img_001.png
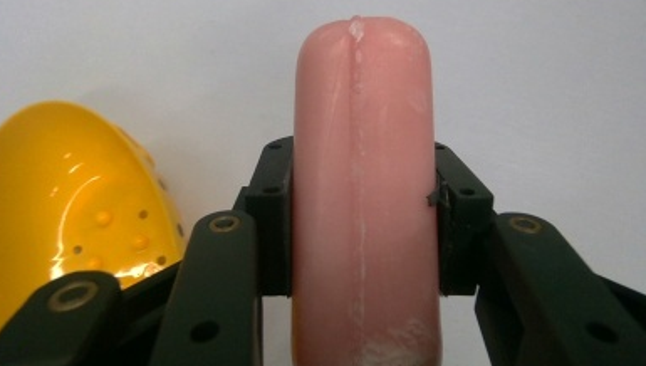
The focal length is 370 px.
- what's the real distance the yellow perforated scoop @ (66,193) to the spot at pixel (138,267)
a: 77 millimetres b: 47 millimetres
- b
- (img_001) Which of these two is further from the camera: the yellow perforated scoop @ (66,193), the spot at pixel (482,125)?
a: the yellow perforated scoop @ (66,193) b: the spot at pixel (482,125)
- b
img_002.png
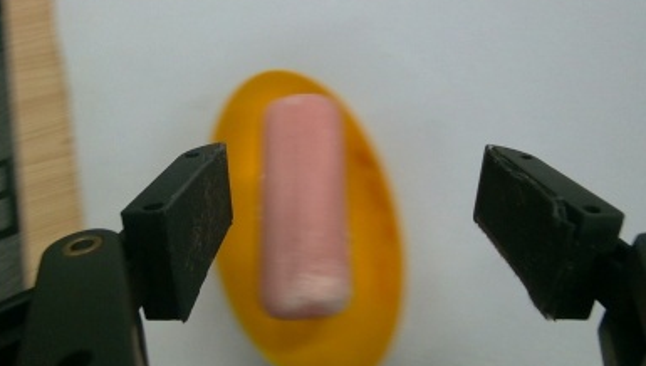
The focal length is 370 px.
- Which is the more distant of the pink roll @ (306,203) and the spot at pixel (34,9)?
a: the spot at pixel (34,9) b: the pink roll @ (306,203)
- a
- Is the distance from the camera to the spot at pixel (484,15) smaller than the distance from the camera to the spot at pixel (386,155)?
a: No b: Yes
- a
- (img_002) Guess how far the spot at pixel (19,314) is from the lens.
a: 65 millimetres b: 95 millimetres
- a
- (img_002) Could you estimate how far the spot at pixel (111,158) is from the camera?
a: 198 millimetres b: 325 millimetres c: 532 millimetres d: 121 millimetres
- a
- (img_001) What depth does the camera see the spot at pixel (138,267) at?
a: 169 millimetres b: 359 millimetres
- a
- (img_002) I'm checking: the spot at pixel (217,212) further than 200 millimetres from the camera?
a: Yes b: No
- b
